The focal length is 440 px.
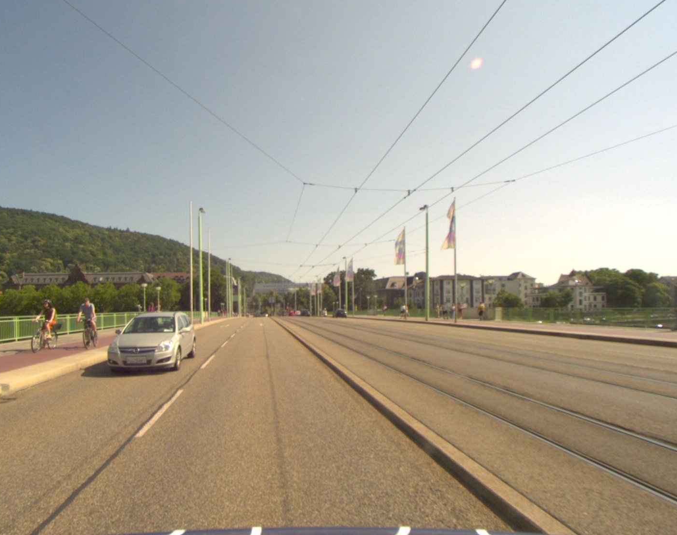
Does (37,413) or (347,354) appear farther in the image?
(347,354)

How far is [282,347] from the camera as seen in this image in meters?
16.7

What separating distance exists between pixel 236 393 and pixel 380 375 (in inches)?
128

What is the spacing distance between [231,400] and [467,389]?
4.23m

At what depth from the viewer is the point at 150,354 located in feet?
30.8

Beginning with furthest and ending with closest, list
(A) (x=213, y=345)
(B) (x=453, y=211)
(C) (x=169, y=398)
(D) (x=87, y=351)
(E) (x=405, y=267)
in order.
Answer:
(E) (x=405, y=267)
(B) (x=453, y=211)
(A) (x=213, y=345)
(D) (x=87, y=351)
(C) (x=169, y=398)

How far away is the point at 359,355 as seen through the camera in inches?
530

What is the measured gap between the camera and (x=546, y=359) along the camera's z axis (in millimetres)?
12871

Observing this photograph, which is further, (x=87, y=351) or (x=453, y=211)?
(x=453, y=211)

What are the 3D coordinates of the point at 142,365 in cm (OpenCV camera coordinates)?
(-454, 225, 934)

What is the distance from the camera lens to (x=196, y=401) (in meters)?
7.36

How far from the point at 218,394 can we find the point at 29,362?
7.09 metres

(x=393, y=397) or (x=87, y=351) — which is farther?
(x=87, y=351)

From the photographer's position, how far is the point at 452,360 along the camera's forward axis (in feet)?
40.3

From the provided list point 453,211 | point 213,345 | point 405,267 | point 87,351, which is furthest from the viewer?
point 405,267

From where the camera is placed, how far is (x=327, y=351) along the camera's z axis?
47.3 ft

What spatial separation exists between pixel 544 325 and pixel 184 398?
2746 cm

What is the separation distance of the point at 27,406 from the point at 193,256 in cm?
2764

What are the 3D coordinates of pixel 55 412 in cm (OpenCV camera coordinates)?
(-472, 239, 640)

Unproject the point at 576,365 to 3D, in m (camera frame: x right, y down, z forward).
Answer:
(5.53, 2.40, 11.55)

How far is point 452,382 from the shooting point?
8.95 meters

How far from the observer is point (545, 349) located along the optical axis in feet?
55.0

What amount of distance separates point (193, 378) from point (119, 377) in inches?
76.4
